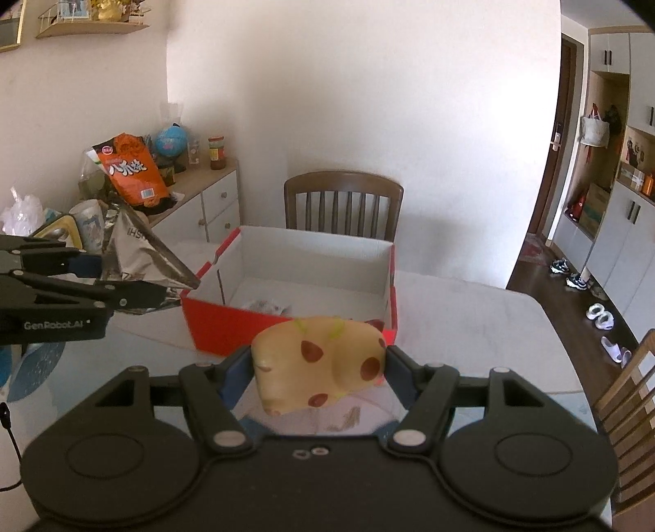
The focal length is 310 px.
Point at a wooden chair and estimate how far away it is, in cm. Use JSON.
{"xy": [344, 205], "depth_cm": 118.0}
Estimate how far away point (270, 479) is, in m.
0.046
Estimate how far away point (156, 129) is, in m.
1.056
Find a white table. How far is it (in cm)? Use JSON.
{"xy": [471, 327], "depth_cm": 48.4}
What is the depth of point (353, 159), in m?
1.110
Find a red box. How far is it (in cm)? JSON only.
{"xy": [229, 327], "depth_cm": 37.4}
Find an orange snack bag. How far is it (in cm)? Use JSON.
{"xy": [133, 174], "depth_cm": 66.6}
